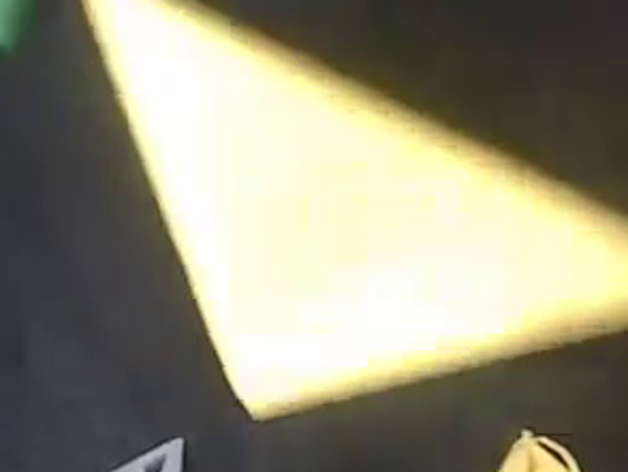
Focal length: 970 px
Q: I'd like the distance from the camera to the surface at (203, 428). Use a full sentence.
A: The surface at (203, 428) is at a depth of 6.2 inches.
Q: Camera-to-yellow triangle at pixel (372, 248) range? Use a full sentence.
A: The distance from the camera to the yellow triangle at pixel (372, 248) comes out to 5.8 inches.
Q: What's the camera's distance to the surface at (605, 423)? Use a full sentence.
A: The camera depth at the surface at (605, 423) is 6.3 inches.
